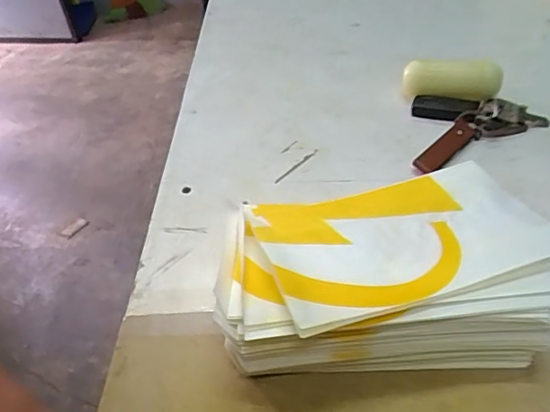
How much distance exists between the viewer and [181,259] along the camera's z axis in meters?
0.407

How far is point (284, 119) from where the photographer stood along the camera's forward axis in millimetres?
561

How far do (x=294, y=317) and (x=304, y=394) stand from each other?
0.219 ft

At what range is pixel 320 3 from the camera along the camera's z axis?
2.566 feet

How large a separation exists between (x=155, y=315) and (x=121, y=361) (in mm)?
41

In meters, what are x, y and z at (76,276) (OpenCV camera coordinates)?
(-0.548, 0.195, 1.387)

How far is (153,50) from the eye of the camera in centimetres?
257.7

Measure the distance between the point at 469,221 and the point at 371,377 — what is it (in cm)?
11.5

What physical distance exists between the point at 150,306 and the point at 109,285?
1045mm

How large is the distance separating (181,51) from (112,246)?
1.274 meters

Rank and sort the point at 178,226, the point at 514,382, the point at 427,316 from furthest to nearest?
the point at 178,226
the point at 514,382
the point at 427,316

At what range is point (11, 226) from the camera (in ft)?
5.309

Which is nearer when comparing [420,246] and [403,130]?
[420,246]

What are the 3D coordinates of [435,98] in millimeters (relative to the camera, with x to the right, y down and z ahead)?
(165, -110, 528)

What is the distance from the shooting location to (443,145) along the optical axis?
464 millimetres

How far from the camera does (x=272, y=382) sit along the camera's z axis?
31.1 centimetres

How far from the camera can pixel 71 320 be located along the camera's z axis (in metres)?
1.284

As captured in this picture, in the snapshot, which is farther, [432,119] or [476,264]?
[432,119]

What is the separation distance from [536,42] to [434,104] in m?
0.180

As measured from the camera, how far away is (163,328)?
0.352 meters

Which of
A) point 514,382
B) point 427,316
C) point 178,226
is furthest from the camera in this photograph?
point 178,226

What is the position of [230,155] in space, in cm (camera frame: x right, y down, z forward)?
(-4.5, -5.2, 52.1)

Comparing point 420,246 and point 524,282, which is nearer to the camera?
point 524,282
